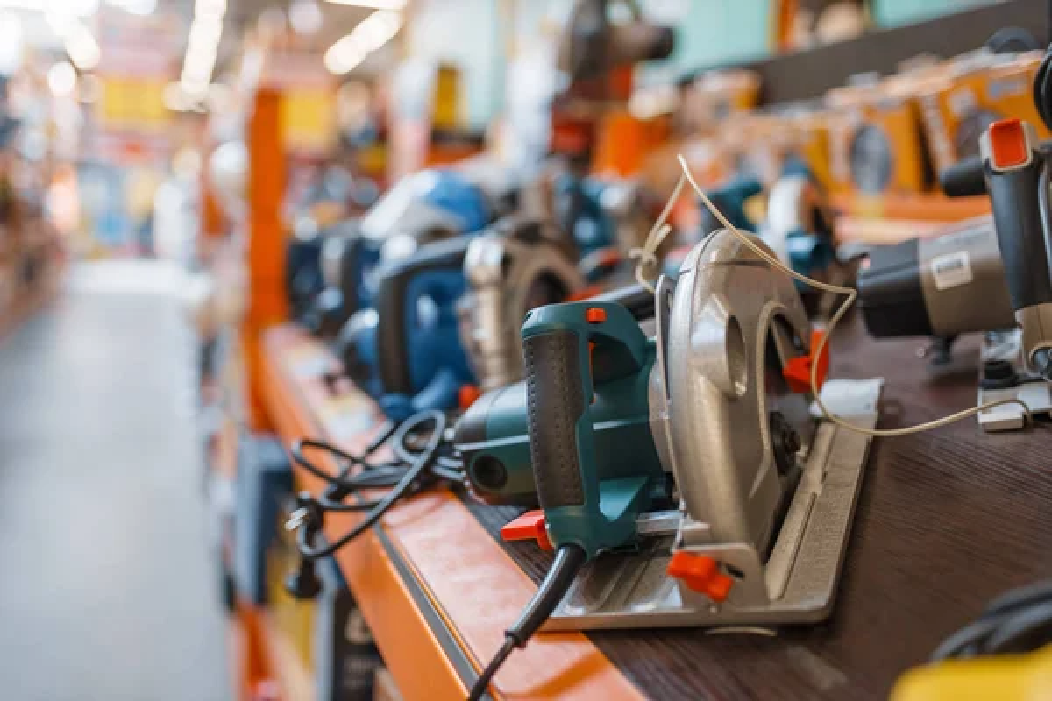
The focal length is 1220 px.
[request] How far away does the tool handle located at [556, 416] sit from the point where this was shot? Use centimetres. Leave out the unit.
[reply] 78.7
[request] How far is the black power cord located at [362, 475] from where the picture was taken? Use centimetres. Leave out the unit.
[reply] 109.2
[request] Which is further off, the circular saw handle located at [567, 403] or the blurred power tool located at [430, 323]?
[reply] blurred power tool
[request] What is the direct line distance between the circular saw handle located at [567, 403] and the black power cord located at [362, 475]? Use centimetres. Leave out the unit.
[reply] 35.9
